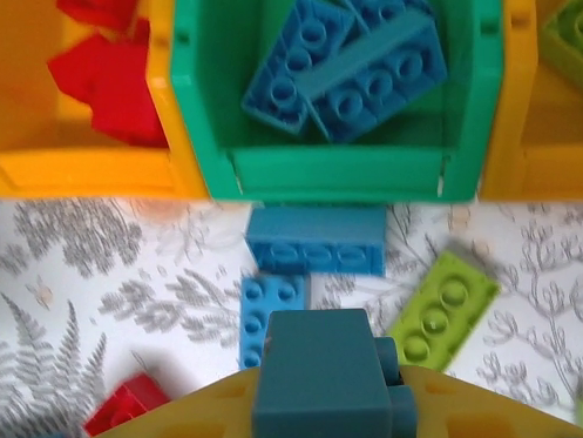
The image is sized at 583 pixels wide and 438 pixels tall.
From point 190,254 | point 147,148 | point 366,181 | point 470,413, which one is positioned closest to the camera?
point 470,413

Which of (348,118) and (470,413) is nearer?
(470,413)

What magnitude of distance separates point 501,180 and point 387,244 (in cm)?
6.8

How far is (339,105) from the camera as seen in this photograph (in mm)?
204

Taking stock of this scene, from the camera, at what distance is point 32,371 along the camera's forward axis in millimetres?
269

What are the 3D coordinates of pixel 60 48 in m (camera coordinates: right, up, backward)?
(-0.135, 0.100, -0.276)

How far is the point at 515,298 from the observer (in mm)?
215

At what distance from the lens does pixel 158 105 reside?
185 millimetres

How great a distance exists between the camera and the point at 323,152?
195mm

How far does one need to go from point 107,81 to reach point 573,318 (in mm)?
241

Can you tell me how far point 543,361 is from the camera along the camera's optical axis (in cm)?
20.9

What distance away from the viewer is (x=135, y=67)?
20.4 centimetres

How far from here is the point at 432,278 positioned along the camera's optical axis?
0.708ft

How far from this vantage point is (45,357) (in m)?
0.268

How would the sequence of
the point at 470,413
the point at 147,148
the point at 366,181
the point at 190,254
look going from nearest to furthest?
the point at 470,413
the point at 366,181
the point at 147,148
the point at 190,254

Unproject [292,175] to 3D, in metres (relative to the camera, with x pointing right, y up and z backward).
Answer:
(0.001, 0.019, -0.203)

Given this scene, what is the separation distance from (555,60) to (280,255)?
16.1cm

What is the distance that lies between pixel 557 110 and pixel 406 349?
0.450ft

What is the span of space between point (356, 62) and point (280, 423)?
16.3 centimetres

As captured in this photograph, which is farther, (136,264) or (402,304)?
(136,264)

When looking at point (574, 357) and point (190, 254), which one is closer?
point (574, 357)

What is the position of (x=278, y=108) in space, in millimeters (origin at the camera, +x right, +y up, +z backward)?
(-6, 54, -226)

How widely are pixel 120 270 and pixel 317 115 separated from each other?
144mm
